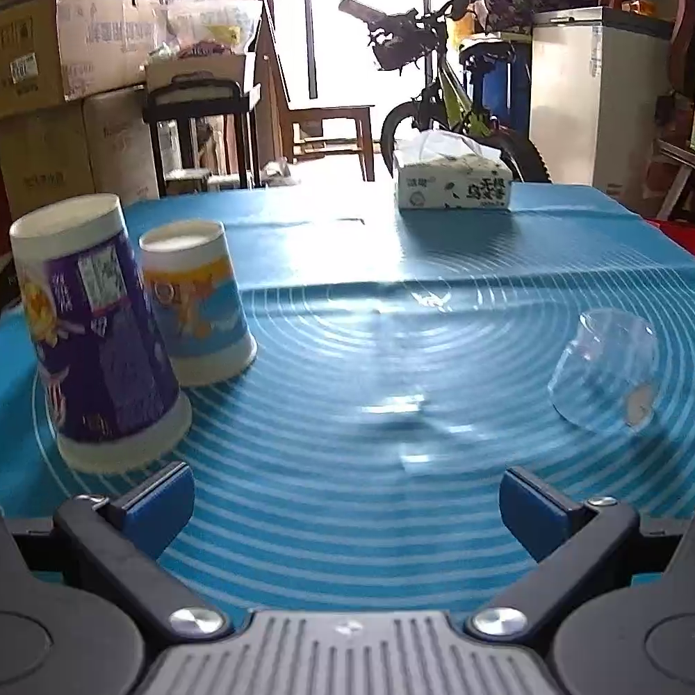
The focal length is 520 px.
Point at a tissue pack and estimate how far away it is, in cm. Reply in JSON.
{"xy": [452, 181], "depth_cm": 55.0}
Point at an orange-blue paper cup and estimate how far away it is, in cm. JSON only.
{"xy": [197, 302], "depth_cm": 27.8}
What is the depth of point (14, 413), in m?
0.27
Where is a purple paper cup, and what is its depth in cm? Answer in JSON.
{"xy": [100, 337], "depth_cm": 20.8}
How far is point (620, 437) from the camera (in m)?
0.24
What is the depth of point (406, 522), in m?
0.21
